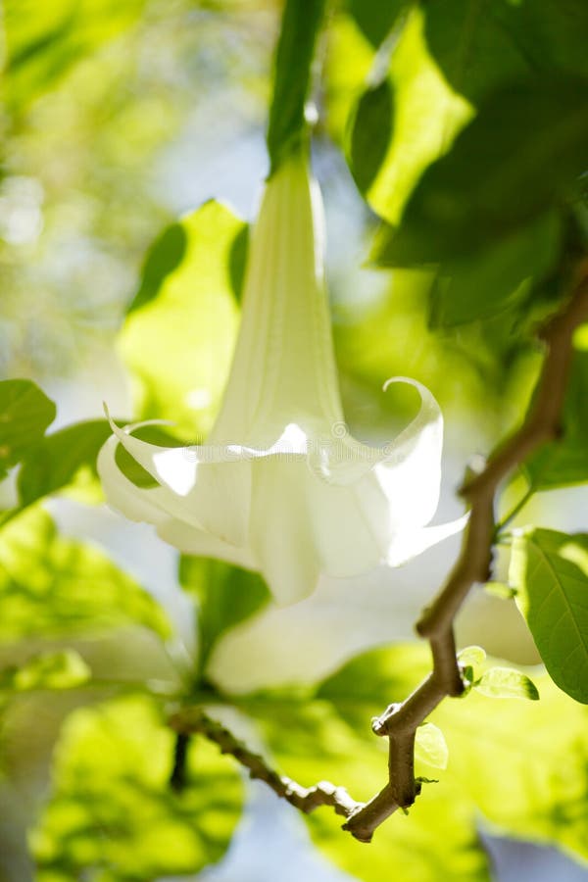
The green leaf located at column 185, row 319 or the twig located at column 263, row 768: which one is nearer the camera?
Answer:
The twig.
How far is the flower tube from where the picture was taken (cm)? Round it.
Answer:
62 cm.
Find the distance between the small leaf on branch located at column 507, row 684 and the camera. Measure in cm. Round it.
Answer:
54 cm.
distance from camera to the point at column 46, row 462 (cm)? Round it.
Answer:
69 cm.
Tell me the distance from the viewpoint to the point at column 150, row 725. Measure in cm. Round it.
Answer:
88 cm.
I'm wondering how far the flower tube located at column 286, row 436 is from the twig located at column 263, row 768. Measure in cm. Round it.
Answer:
16 cm.
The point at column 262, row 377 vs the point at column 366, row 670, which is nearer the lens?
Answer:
The point at column 262, row 377.
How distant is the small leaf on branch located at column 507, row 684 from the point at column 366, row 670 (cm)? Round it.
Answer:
26 cm.
